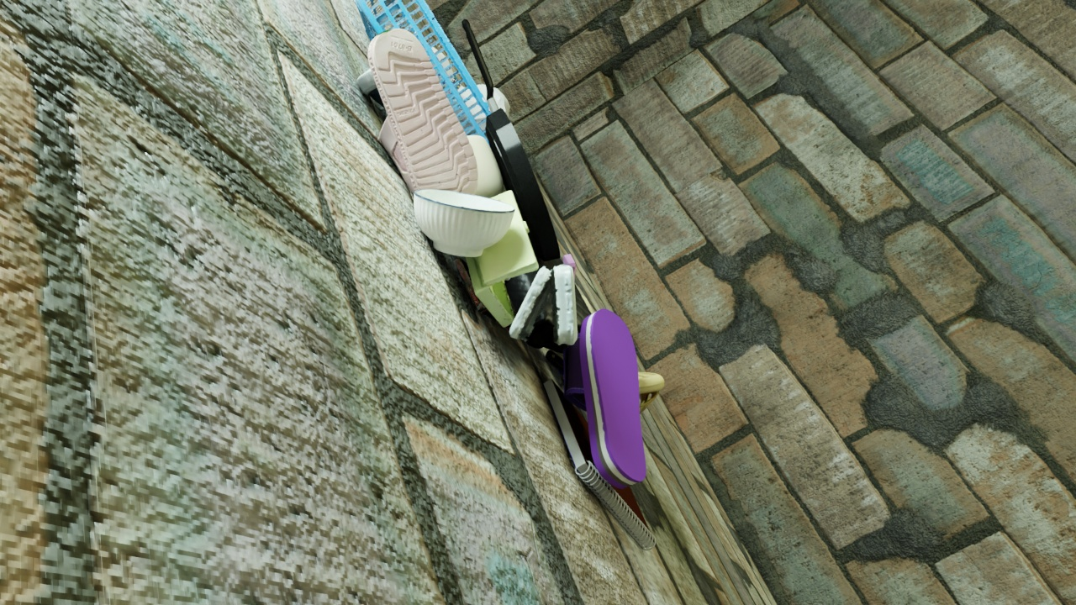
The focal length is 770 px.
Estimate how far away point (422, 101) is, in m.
0.93
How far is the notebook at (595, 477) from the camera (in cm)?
104.1
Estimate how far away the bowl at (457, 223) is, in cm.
90.2
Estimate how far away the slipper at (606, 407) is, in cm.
102.4
